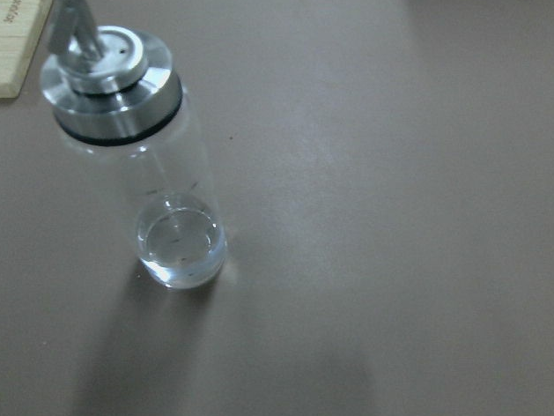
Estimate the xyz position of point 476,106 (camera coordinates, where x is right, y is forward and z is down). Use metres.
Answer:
(0.185, 0.378, -0.095)

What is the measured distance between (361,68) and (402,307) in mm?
237

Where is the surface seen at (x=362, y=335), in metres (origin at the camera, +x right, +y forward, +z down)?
(0.057, 0.272, 0.085)

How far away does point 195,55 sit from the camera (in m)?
0.40

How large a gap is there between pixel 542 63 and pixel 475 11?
0.312 feet

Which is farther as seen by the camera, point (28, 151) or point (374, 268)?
point (28, 151)

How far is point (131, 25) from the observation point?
0.42m

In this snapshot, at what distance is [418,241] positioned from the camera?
0.31 metres

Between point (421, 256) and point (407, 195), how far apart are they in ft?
0.17

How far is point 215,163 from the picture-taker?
0.34 meters

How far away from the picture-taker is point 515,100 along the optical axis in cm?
38.3

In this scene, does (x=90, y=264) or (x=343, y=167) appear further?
(x=343, y=167)

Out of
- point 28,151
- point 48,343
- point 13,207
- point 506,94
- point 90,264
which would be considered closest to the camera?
point 48,343

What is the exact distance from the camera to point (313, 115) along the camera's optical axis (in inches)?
14.50

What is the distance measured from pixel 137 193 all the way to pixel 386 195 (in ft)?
0.68

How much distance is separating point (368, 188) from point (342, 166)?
29 millimetres

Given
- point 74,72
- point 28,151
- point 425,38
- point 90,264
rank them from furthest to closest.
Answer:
1. point 425,38
2. point 28,151
3. point 90,264
4. point 74,72

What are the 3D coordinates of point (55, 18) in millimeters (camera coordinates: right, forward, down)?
(-74, 135, -63)

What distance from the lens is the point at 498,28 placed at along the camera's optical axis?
43.5 cm

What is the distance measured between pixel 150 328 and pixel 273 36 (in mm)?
307

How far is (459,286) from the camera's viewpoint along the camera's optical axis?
291 millimetres

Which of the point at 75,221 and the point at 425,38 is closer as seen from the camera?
the point at 75,221

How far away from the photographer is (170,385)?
0.833 feet
